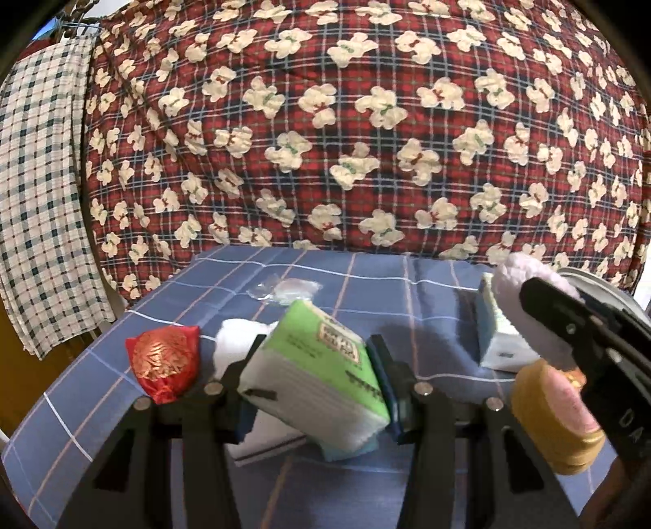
Pixel (x=444, y=308) lies at a distance from the blue checked tablecloth at (x=366, y=285) of about 5 inches.
Pixel (x=176, y=182) lies at a distance from the green-topped soft tissue pack at (x=313, y=379) of about 22 inches.
Pixel (x=351, y=202) lies at a distance from pixel (x=188, y=198) of about 14 inches.
Pixel (x=313, y=103) lies at a distance from pixel (x=392, y=335) of about 14 inches.
The scene depth at the green-topped soft tissue pack at (x=313, y=379) is 3 inches.
The scene depth at pixel (x=313, y=103) is 13 inches.
Seen from the camera, the blue checked tablecloth at (x=366, y=285) lies at a depth of 14 inches.
